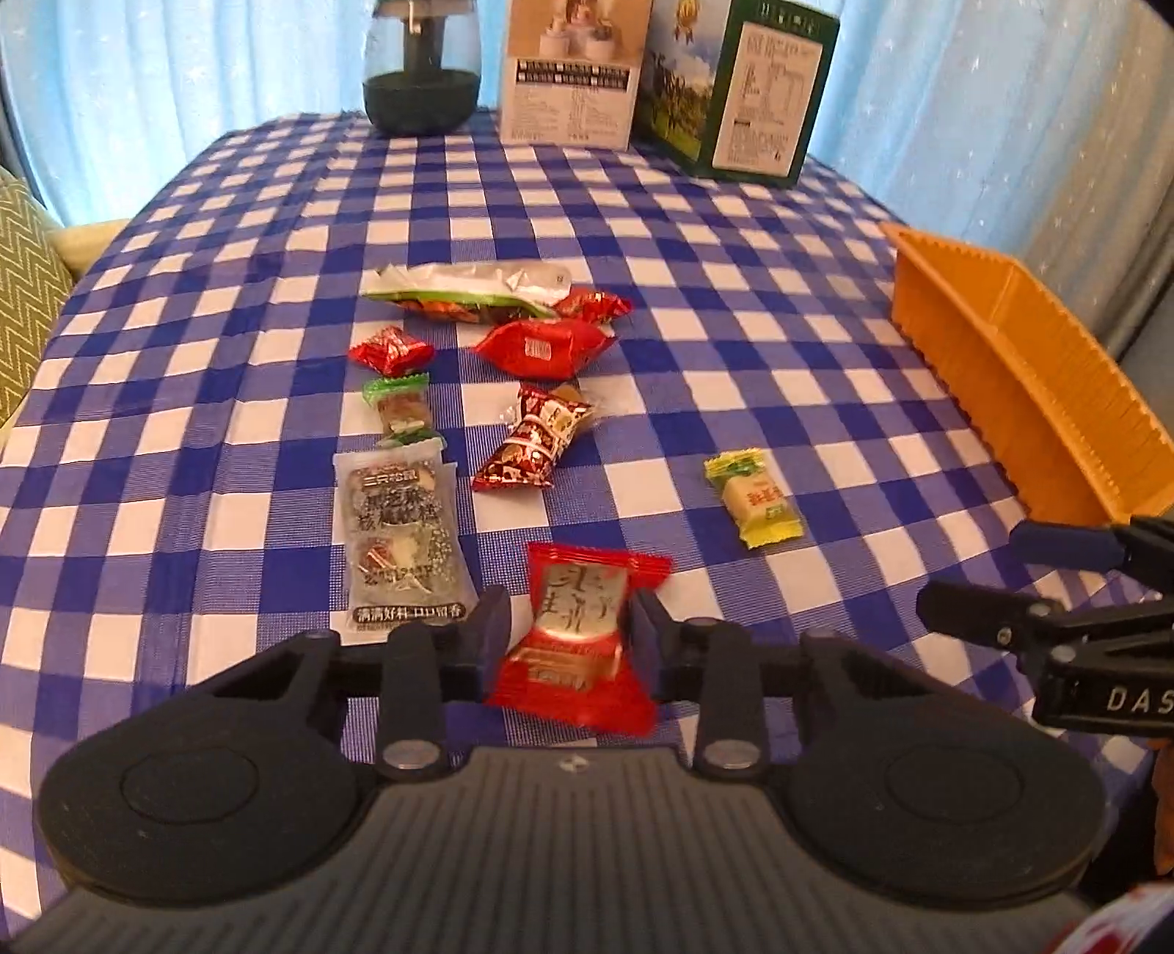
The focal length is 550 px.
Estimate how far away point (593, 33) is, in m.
0.399
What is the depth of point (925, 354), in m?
0.324
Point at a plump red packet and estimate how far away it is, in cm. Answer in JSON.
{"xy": [527, 349], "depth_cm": 24.7}
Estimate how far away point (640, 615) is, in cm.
12.4
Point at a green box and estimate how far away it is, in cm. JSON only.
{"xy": [735, 74], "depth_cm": 38.1}
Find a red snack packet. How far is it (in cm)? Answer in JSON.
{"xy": [393, 352], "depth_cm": 23.8}
